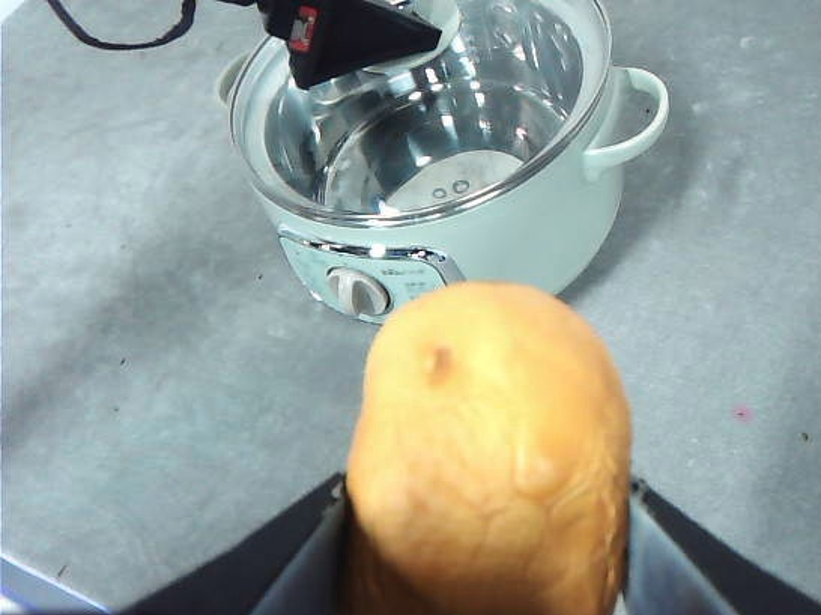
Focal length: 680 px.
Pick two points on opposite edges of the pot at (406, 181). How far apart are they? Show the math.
Actual size ≈ 23.6 cm
Edge pixels: (259, 197), (666, 114)
Size in the image = sqrt((666 - 259)^2 + (197 - 114)^2) = 415 px
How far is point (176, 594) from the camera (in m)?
0.08
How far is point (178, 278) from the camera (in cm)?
55.2
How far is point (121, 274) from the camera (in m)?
0.56
